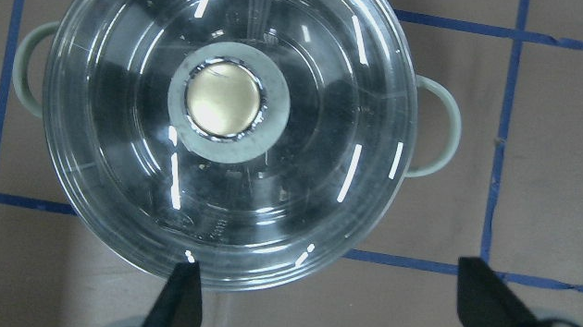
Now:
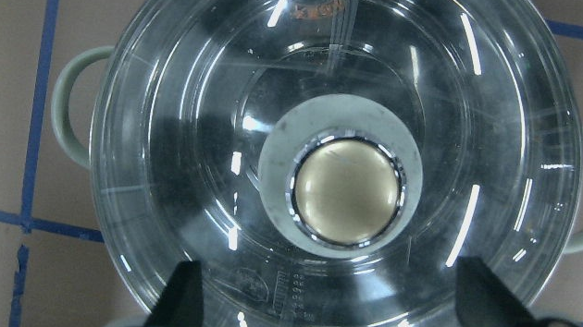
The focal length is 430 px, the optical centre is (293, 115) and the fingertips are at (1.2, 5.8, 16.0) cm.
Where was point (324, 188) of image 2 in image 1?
[207, 95]
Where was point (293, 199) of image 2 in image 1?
[186, 104]
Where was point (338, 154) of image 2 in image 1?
[217, 72]
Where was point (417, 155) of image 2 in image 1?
[285, 85]
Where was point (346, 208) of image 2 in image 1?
[222, 109]
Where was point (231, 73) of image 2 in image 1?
[167, 53]
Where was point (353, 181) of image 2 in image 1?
[228, 91]
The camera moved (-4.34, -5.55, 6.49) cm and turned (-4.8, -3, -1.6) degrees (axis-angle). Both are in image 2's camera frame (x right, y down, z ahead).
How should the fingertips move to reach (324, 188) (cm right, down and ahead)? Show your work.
Match in image 1: (207, 95)
Lens distortion: small
With the camera's turn undone = (207, 95) rotated by (4.8, 3, 1.6) degrees = (231, 57)
Parallax in y = 57 − 188 = -131 px
Pixels from centre = 57 − 115 = -58 px
Depth = (focal length × move down − pixels from centre × move ahead) ÷ parallax = (430 × (-5.55) − (-58) × 6.49) ÷ (-131) = (-2386.5 − (-376.42)) ÷ (-131) = -2010.08 ÷ (-131) = 15.3 cm
Right of the camera = (x − centre x) × depth ÷ focal length = (324 − 293) × 15.3 ÷ 430 = 1.1 cm
Down from the camera = (y − centre y) × depth ÷ focal length = (188 − 115) × 15.3 ÷ 430 = 2.6 cm
From the fingertips = (right, down, depth) − fingertips = (1.1, 2.6, 15.3) − (1.2, 5.8, 16.0) = (-0.1, -3.2, -0.7) cm
Would closing now pinch that exact spot? no
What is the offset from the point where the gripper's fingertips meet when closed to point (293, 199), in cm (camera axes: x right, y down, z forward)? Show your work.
Match in image 1: (186, 104)
Lens distortion: small
With the camera's turn undone = (186, 104) rotated by (4.8, 3, 1.6) degrees = (210, 65)
Parallax in y = 65 − 199 = -134 px
Pixels from centre = 65 − 115 = -50 px
Depth = (focal length × move down − pixels from centre × move ahead) ÷ parallax = (430 × (-5.55) − (-50) × 6.49) ÷ (-134) = (-2386.5 − (-324.5)) ÷ (-134) = -2062 ÷ (-134) = 15.4 cm
Right of the camera = (x − centre x) × depth ÷ focal length = (293 − 293) × 15.4 ÷ 430 = 0.0 cm
Down from the camera = (y − centre y) × depth ÷ focal length = (199 − 115) × 15.4 ÷ 430 = 3.0 cm
From the fingertips = (right, down, depth) − fingertips = (0.0, 3.0, 15.4) − (1.2, 5.8, 16.0) = (-1.2, -2.8, -0.6) cm
Would closing now pinch that exact spot? no
